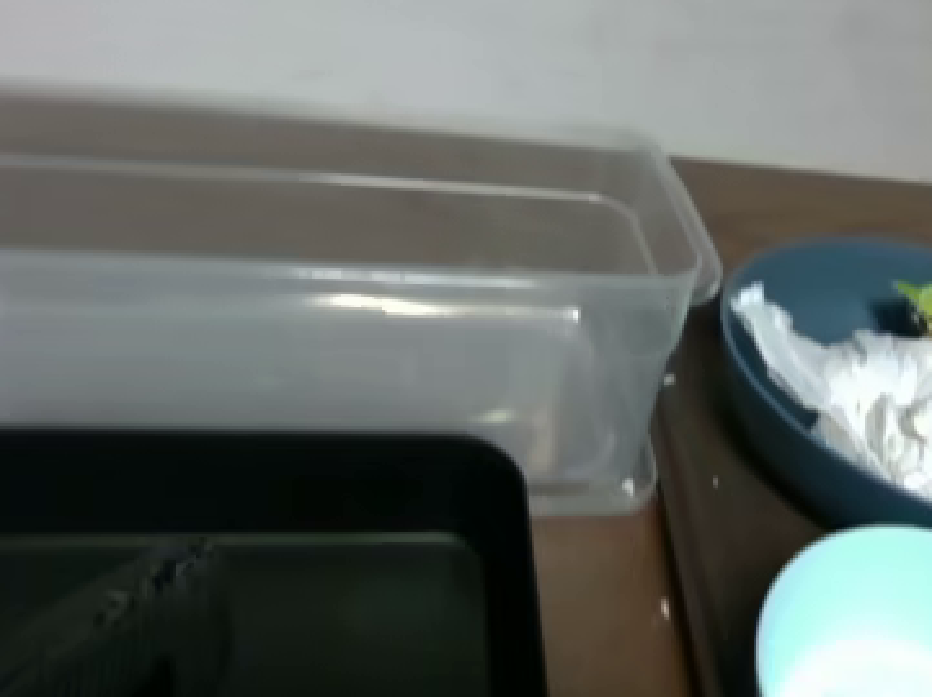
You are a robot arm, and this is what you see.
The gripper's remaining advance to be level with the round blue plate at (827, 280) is 319 mm.
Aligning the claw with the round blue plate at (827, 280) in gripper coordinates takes 119 mm to the right and 118 mm down.
